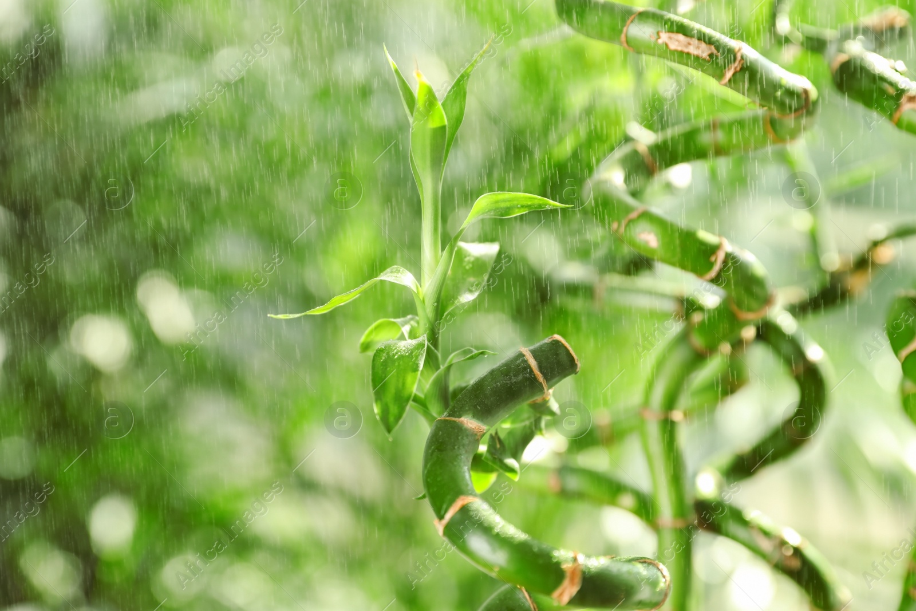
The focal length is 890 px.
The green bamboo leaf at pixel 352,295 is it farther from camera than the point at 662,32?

no

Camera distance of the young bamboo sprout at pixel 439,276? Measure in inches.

Maybe 11.2 inches.

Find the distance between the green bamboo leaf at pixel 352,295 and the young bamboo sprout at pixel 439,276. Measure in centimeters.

roughly 3.1 centimeters

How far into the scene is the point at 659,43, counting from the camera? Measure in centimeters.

It's 34.2 centimeters away.

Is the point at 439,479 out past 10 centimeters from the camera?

yes

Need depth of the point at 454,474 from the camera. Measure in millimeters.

It's about 246 millimeters away.

